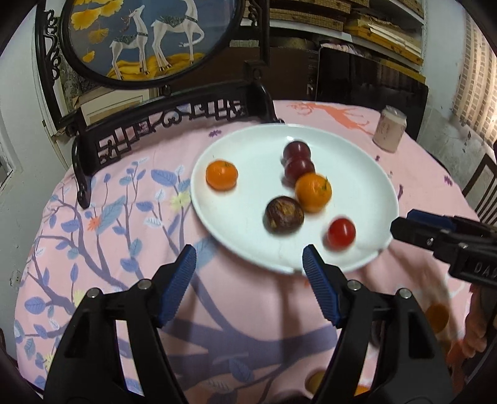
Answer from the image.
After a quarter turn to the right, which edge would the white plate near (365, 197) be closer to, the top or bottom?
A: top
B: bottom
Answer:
B
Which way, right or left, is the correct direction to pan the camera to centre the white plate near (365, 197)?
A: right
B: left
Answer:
A
